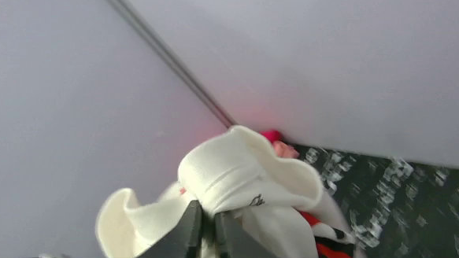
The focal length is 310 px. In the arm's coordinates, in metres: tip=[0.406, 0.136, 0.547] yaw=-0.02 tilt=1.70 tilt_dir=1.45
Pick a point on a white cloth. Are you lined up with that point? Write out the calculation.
White cloth: at (235, 173)
Going straight down, the gripper lands at: (208, 205)
Offset right in the image ≈ 0.021 m
Offset up in the image ≈ 0.003 m
Image right, in the arm's axes = (cos(yaw), sin(yaw)) = (cos(-0.02), sin(-0.02)) = (1.000, -0.020)
Image up, in the arm's axes = (-sin(yaw), cos(yaw)) = (0.020, 1.000)
Move = offset right × image right + offset up × image up = 0.021 × (1.000, -0.020) + 0.003 × (0.020, 1.000) = (0.021, 0.003) m
Target = tip + move = (0.406, 0.136) + (0.021, 0.003) = (0.427, 0.139) m
Length of the move = √(0.021² + 0.003²) = 0.021 m
Lined up (within 0.02 m)? 0.021 ≥ 0.02, so no
